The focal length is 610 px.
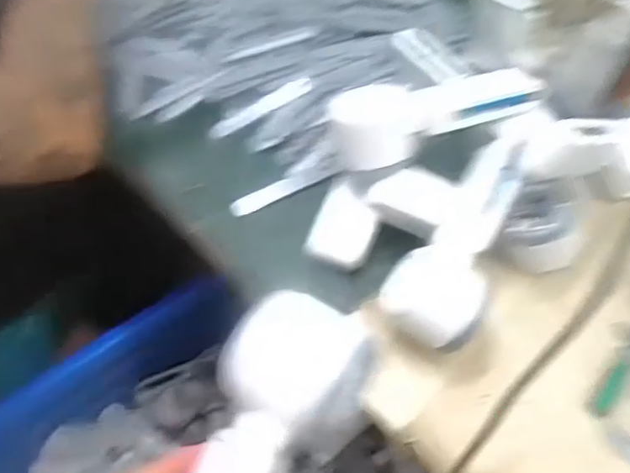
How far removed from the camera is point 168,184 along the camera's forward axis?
0.50 metres

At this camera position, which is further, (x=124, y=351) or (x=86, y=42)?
(x=124, y=351)

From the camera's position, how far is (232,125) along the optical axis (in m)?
0.53

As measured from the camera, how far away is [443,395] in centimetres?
41.3

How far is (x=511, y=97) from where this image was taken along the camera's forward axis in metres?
0.47

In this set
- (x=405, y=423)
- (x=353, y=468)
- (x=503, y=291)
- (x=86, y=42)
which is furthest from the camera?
(x=353, y=468)

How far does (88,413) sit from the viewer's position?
854 millimetres

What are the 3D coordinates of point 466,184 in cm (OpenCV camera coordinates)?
(11.8, -4.1, 47.7)

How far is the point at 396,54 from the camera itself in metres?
0.54

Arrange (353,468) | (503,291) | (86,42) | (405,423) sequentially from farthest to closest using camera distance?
(353,468)
(86,42)
(503,291)
(405,423)

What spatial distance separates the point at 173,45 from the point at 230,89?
7.1 centimetres

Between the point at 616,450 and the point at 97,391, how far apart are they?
67.3 centimetres

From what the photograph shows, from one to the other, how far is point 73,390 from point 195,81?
0.48m

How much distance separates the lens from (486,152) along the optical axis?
47.5 cm

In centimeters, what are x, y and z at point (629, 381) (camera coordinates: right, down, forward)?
(21.3, 9.8, 41.6)

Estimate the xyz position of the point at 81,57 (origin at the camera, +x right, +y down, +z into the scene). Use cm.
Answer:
(-20.1, -15.4, 52.2)

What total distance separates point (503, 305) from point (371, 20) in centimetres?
30.5

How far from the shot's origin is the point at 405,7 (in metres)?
0.60

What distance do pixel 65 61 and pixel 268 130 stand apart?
0.589 feet

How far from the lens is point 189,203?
49.7cm

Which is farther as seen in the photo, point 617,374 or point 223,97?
point 223,97

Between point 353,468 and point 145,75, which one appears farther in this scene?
point 353,468

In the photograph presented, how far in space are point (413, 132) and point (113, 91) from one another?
0.888 ft
